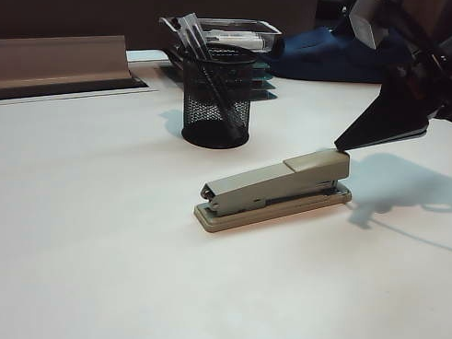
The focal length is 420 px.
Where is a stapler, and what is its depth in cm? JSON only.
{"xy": [300, 184], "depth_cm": 37.8}
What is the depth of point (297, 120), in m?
0.590
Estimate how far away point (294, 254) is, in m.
0.341
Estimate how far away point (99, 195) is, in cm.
38.4
